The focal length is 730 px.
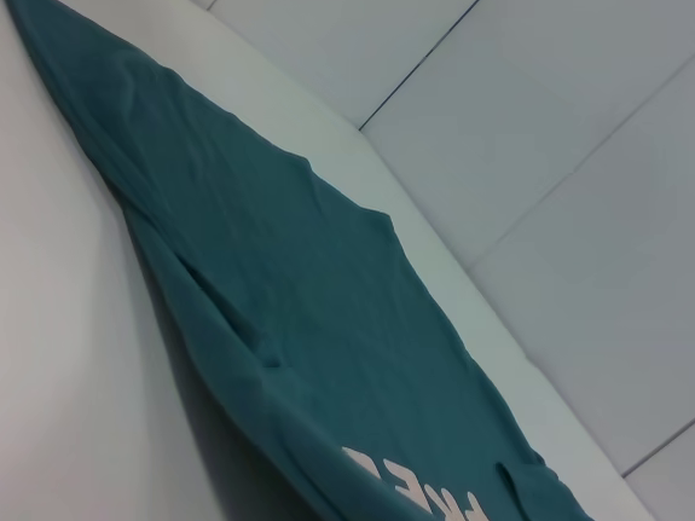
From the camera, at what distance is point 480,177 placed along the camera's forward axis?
1.208m

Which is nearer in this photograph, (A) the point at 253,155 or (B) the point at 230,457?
(B) the point at 230,457

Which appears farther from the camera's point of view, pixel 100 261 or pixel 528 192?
pixel 528 192

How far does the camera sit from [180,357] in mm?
376

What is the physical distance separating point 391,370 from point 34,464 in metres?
0.344

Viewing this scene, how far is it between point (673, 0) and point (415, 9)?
404 millimetres

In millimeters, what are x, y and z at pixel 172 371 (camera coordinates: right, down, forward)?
(-86, 55, 361)

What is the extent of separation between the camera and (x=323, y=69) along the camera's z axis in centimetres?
128.0

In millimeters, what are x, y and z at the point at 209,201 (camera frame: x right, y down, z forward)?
(-104, -45, 552)

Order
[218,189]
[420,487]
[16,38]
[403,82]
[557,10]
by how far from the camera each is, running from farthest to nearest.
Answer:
[403,82]
[557,10]
[218,189]
[16,38]
[420,487]

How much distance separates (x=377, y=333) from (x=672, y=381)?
0.500m

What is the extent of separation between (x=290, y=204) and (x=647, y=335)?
0.535 meters

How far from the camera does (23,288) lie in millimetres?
324

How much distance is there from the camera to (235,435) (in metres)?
0.361

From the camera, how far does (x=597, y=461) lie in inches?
34.93

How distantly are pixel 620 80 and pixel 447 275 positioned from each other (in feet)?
1.298

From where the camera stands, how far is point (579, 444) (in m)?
0.880

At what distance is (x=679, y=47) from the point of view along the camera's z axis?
1073 mm

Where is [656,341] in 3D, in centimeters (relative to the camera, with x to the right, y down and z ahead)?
(39.5, 10.4, 95.7)

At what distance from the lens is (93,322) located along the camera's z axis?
344 millimetres

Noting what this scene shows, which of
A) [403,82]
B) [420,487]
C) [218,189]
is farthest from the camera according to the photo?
[403,82]

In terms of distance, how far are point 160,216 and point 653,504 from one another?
28.41 inches

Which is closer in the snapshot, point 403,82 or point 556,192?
point 556,192
